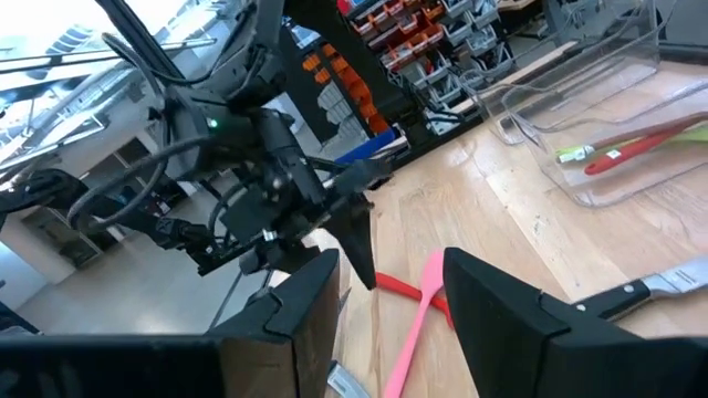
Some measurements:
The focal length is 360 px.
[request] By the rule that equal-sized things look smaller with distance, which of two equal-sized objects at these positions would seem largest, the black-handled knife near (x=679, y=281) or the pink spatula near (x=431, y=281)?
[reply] The black-handled knife
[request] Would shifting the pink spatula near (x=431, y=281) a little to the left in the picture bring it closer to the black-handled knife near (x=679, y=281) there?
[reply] No
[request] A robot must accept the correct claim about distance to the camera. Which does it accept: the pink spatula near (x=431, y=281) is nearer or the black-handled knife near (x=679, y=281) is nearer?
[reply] The black-handled knife is nearer
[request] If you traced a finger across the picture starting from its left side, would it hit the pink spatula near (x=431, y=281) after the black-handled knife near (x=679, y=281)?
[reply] No
